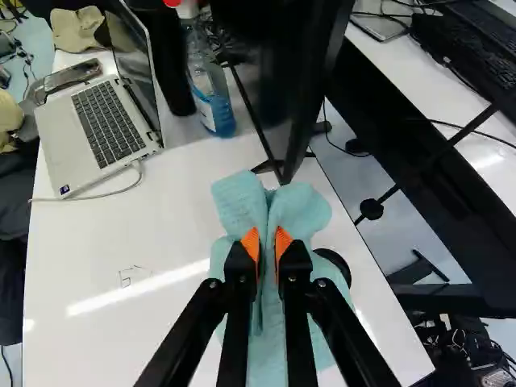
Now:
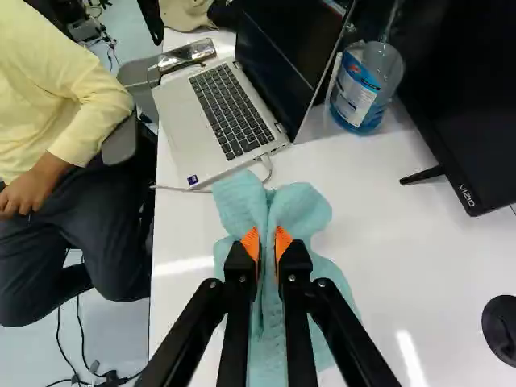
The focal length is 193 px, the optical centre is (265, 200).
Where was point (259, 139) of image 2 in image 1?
[131, 147]
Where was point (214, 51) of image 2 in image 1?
[99, 70]
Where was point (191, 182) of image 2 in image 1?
[63, 191]
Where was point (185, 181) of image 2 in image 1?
[58, 191]
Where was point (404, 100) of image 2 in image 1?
[247, 108]
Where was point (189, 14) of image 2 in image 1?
[79, 36]
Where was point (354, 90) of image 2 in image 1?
[199, 103]
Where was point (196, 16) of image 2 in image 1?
[86, 38]
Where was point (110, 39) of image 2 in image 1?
[26, 55]
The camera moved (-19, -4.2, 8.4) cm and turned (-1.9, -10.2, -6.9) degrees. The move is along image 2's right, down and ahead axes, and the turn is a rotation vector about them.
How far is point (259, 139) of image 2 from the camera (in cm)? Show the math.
Match in image 1: (131, 147)
Lens distortion: small
Without the rotation = (131, 147) rotated by (1.9, 10.2, 6.9) degrees = (182, 133)
Parallax in x = 182 - 259 = -77 px
Pixels from centre = 182 - 265 = -83 px
Depth = (focal length * move right - pixels from centre * move ahead) / parallax = (193 * (-19) - (-83) * 8.4) / (-77) = (-3667 - (-697.2)) / (-77) = -2969.8 / (-77) = 38.6 cm
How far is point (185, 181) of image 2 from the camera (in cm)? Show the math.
Match in image 1: (58, 191)
Lens distortion: too large to triangulate
Estimated depth ~ 36.5 cm
